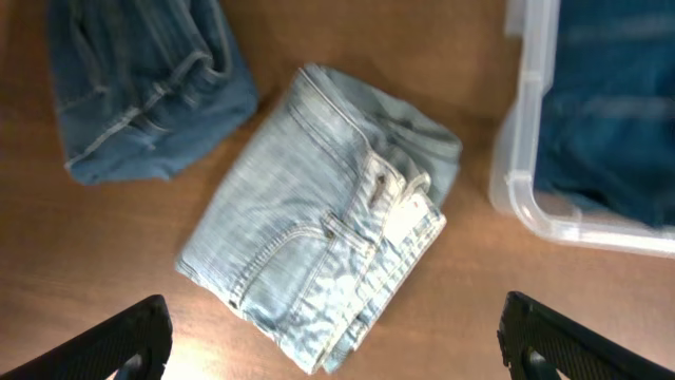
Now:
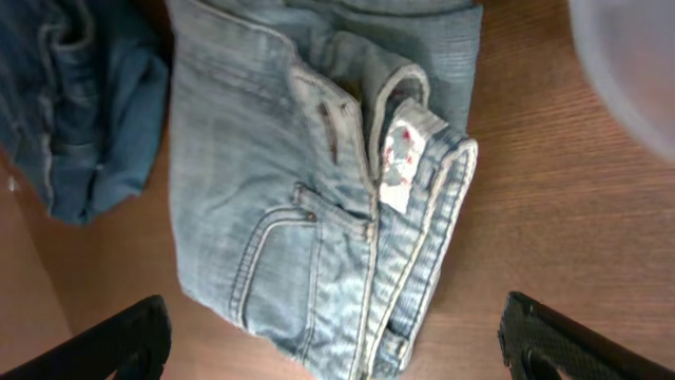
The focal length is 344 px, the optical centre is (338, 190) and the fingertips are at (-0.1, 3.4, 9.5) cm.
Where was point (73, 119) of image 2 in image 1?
[174, 110]
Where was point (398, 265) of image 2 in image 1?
[379, 276]
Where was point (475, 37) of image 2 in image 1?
[454, 176]
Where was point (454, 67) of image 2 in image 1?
[443, 185]
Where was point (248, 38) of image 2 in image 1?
[344, 126]
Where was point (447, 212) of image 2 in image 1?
[417, 253]
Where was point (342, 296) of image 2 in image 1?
[334, 290]
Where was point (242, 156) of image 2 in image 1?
[297, 183]
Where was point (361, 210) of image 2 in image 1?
[372, 237]
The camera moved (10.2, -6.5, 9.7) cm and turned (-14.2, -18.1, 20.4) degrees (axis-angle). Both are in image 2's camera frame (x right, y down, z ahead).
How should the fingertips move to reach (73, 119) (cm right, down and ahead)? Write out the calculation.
In image 1: (174, 110)
Lens distortion: small
Without the rotation = (174, 110) rotated by (14.2, 18.1, -20.4) degrees = (254, 72)
Disparity in x = 254 − 73 = 181 px
Pixels from centre = 254 − 338 = -84 px
Depth = (focal length × move right − pixels from centre × move ahead) ÷ disparity = (344 × 10.2 − (-84) × 9.7) ÷ 181 = (3508.8 − (-814.8)) ÷ 181 = 4323.6 ÷ 181 = 23.9 cm
Right of the camera ≈ -18.7 cm
Down from the camera ≈ -5.0 cm
From the fingertips = (right, down, depth) − fingertips = (-18.7, -5.0, 23.9) − (-0.1, 3.4, 9.5) = (-18.6, -8.4, 14.4) cm
Would the fingertips close on that exact spot? no
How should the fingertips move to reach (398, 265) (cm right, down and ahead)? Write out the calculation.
In image 1: (379, 276)
Lens distortion: small
Without the rotation = (379, 276) rotated by (14.2, 18.1, -20.4) degrees = (508, 153)
Disparity in y = 153 − 265 = -112 px
Pixels from centre = 153 − 190 = -37 px
Depth = (focal length × move down − pixels from centre × move ahead) ÷ disparity = (344 × (-6.5) − (-37) × 9.7) ÷ (-112) = (-2236 − (-358.9)) ÷ (-112) = -1877.1 ÷ (-112) = 16.8 cm
Right of the camera = (x − centre x) × depth ÷ focal length = (398 − 338) × 16.8 ÷ 344 = 2.9 cm
Down from the camera = (y − centre y) × depth ÷ focal length = (265 − 190) × 16.8 ÷ 344 = 3.7 cm
From the fingertips = (right, down, depth) − fingertips = (2.9, 3.7, 16.8) − (-0.1, 3.4, 9.5) = (3.0, 0.3, 7.3) cm
Would the fingertips close on that exact spot? no
